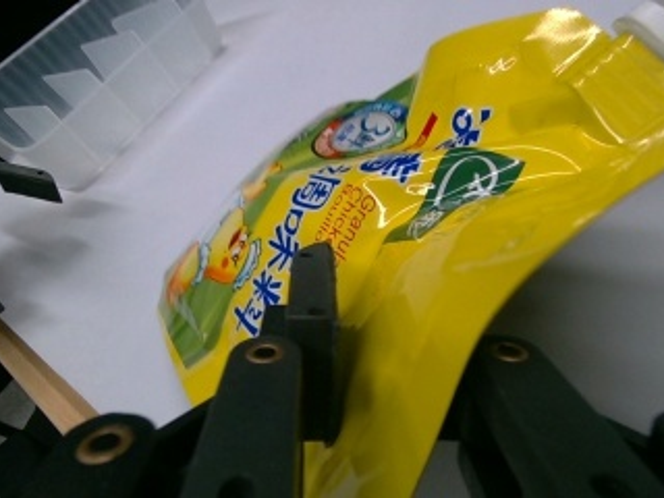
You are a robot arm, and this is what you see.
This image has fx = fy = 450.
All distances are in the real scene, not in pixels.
Input: Please compute the straight-line distance between point (x=137, y=137) and point (x=453, y=476).
Output: 38.7 cm
Input: Ranking point (x=453, y=476) and point (x=19, y=169) by distance from the camera, which comes out farther?
Output: point (x=19, y=169)
Input: From this vantage point, how far off is point (x=432, y=461)?
Output: 11.0 cm
Input: Point (x=106, y=98) from point (x=432, y=461), distance?
Output: 37.4 cm
Input: How distant is point (x=156, y=243) from point (x=277, y=119)?
Output: 11.3 cm
Input: what depth is point (x=277, y=119) at
Output: 30.1 cm
Input: Where along the depth axis is point (x=137, y=137), counting from the camera?
Output: 39.7 cm
Input: Tell me how far into the scene point (x=106, y=98) sits, measured from the camera.
Output: 36.5 cm
